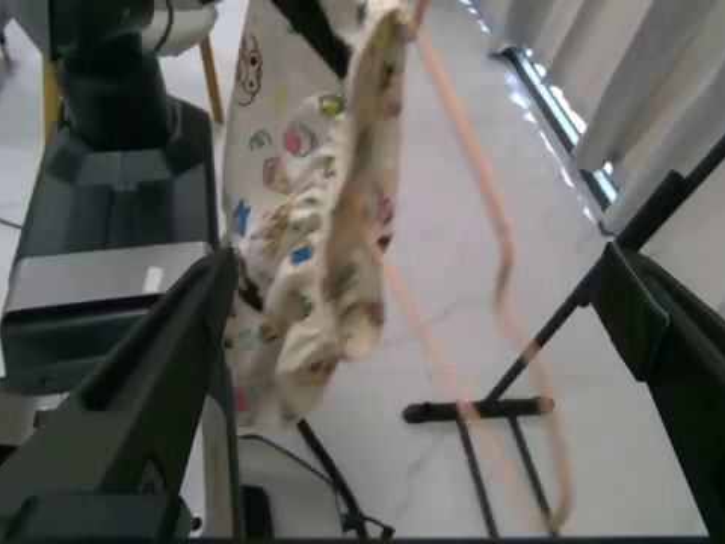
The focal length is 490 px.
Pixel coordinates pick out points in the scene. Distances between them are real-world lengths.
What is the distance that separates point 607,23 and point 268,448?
2118 millimetres

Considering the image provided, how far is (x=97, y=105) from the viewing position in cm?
42.1

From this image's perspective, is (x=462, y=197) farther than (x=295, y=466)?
Yes

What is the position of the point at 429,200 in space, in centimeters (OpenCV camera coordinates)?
(23.9, -25.3, 172.7)

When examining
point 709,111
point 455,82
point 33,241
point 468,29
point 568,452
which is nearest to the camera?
point 33,241

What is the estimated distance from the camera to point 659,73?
1688 millimetres

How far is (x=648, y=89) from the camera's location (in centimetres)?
173.5

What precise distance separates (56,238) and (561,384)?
1.266 metres

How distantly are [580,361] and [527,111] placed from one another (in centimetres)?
142.3

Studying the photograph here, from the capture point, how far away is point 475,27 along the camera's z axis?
2914mm

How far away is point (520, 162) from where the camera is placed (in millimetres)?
2028

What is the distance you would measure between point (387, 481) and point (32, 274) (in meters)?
0.868

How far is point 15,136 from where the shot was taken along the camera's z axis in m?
1.457

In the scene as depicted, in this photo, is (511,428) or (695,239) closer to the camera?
(511,428)

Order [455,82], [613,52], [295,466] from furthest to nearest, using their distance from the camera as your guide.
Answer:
[455,82], [613,52], [295,466]

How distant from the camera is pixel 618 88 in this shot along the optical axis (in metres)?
1.786

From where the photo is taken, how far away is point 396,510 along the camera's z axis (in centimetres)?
101.7

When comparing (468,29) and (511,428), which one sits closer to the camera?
(511,428)

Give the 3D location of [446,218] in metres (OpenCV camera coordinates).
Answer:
(0.290, -0.185, 1.683)

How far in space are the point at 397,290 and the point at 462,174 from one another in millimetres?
688

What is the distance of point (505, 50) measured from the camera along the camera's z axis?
2752mm

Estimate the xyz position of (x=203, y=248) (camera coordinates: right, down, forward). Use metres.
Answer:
(-0.130, -0.019, 0.404)

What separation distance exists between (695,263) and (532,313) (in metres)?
0.585
